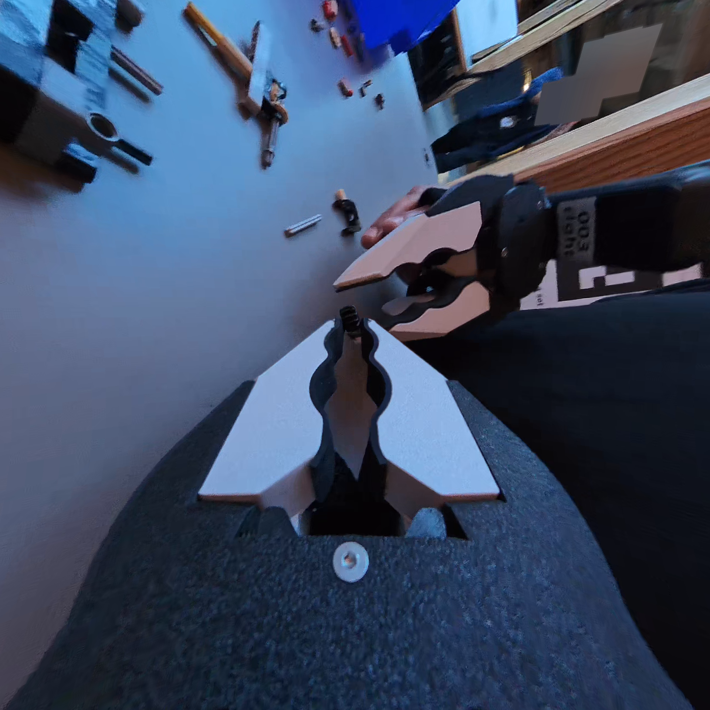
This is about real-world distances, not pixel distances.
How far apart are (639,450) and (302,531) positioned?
20.4cm

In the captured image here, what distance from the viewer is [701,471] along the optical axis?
0.537 ft

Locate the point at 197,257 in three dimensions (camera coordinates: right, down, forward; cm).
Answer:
(-6.5, -4.0, 12.4)

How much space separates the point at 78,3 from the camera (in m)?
0.079

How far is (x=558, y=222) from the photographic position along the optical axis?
20.1cm

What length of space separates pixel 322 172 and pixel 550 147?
79.9 centimetres

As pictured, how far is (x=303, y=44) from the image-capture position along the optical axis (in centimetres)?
22.1

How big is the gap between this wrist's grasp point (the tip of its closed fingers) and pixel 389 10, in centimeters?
38.5

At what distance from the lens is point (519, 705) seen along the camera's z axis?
0.037 metres

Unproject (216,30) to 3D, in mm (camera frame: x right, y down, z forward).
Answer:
(-65, -154, 141)

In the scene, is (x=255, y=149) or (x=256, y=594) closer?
(x=256, y=594)

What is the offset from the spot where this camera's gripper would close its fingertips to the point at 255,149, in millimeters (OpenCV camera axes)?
(-54, -97, 9)

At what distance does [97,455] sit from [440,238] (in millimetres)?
180

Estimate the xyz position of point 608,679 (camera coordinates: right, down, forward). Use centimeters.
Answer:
(3.3, 4.2, 3.9)

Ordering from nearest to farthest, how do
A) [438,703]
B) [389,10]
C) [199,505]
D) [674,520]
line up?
[438,703] → [199,505] → [674,520] → [389,10]

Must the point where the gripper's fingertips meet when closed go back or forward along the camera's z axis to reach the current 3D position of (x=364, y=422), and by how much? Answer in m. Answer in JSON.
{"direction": "forward", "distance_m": 0.073}

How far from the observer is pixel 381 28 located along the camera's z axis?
32.6cm

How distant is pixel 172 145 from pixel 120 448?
0.117 metres

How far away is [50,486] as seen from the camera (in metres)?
0.079

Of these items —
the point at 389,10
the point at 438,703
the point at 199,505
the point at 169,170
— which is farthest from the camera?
the point at 389,10

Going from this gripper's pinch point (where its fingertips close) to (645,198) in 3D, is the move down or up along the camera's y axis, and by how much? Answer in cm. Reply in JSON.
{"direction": "up", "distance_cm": 6.2}

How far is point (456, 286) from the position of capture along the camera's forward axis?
192 mm

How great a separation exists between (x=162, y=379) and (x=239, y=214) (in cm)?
8.9

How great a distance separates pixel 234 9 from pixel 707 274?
2.227 feet

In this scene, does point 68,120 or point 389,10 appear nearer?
point 68,120

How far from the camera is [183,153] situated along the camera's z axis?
0.124 metres
